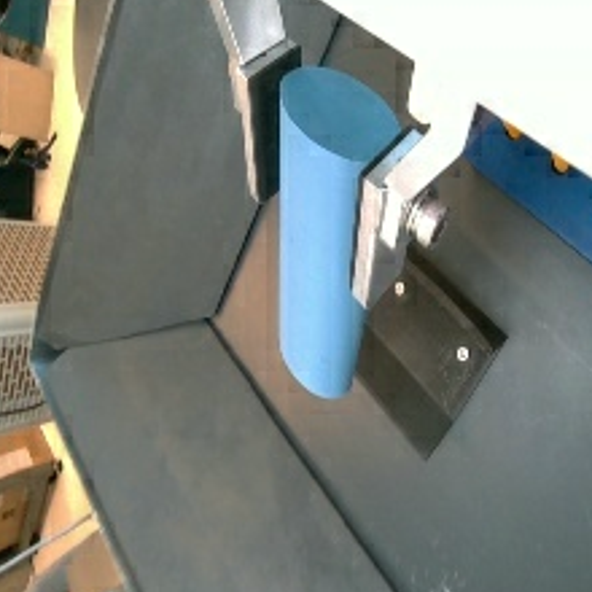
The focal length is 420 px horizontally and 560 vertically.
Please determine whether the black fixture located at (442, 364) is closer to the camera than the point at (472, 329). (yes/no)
No
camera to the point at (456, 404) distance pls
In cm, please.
~38.9 cm
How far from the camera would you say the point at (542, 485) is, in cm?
~35.6 cm
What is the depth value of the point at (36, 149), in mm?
~2221 mm
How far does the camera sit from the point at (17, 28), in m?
~2.124 m
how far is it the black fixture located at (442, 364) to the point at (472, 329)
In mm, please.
~73 mm
